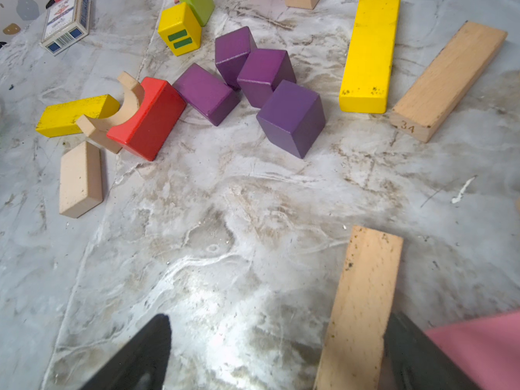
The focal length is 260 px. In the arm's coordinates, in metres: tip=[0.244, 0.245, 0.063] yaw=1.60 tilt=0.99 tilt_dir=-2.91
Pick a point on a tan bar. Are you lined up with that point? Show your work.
Tan bar: at (359, 318)
Spot straight below the gripper: (307, 327)
Gap right in the image ≈ 0.027 m
Gap up in the image ≈ 0.004 m
Image right, in the arm's axes = (cos(yaw), sin(yaw)) = (cos(1.60), sin(1.60)) = (-0.029, 1.000)
Image up, in the arm's axes = (-sin(yaw), cos(yaw)) = (-1.000, -0.029)
Move = gap right × image right + gap up × image up = 0.027 × (-0.029, 1.000) + 0.004 × (-1.000, -0.029) = (-0.005, 0.027) m
Goal = tip + move = (0.244, 0.245) + (-0.005, 0.027) = (0.239, 0.272) m
Length of the move = √((-0.005)² + 0.027²) = 0.027 m
Lined up (within 0.02 m)? 0.027 ≥ 0.02, so no
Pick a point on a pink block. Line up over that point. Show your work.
Pink block: at (516, 353)
Spot straight below the gripper: (307, 327)
Gap right in the image ≈ 0.083 m
Gap up in the image ≈ -0.007 m
Image right, in the arm's axes = (cos(yaw), sin(yaw)) = (cos(1.60), sin(1.60)) = (-0.029, 1.000)
Image up, in the arm's axes = (-sin(yaw), cos(yaw)) = (-1.000, -0.029)
Move = gap right × image right + gap up × image up = 0.083 × (-0.029, 1.000) + (-0.007) × (-1.000, -0.029) = (0.005, 0.083) m
Goal = tip + move = (0.244, 0.245) + (0.005, 0.083) = (0.249, 0.328) m
Length of the move = √(0.005² + 0.083²) = 0.083 m
Lined up before the move (within 0.02 m)? 0.083 ≥ 0.02, so no
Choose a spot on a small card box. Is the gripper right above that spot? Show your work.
Small card box: at (68, 23)
Spot straight below the gripper: (307, 327)
Gap right in the image ≈ -0.298 m
Gap up in the image ≈ 0.327 m
Image right, in the arm's axes = (cos(yaw), sin(yaw)) = (cos(1.60), sin(1.60)) = (-0.029, 1.000)
Image up, in the arm's axes = (-sin(yaw), cos(yaw)) = (-1.000, -0.029)
Move = gap right × image right + gap up × image up = -0.298 × (-0.029, 1.000) + 0.327 × (-1.000, -0.029) = (-0.318, -0.307) m
Goal = tip + move = (0.244, 0.245) + (-0.318, -0.307) = (-0.074, -0.062) m
Length of the move = √((-0.318)² + (-0.307)²) = 0.442 m
Lined up (within 0.02 m)? 0.442 ≥ 0.02, so no
